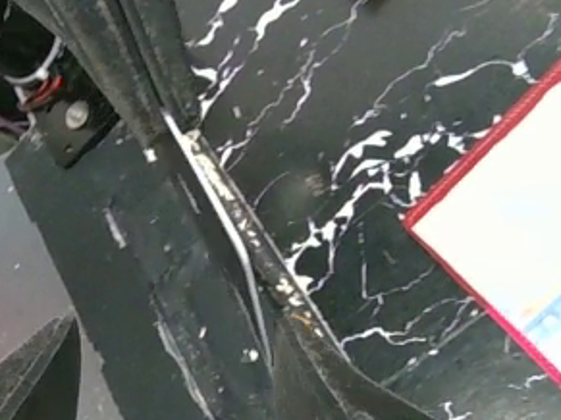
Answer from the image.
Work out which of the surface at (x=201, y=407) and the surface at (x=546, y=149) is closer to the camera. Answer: surface at (x=546, y=149)
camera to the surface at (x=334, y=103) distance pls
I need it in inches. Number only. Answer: 16.3
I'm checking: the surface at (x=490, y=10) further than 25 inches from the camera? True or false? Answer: false
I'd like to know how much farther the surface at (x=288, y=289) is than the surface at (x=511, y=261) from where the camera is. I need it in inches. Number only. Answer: 2.4
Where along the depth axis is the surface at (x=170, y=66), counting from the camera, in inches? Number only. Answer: 5.4
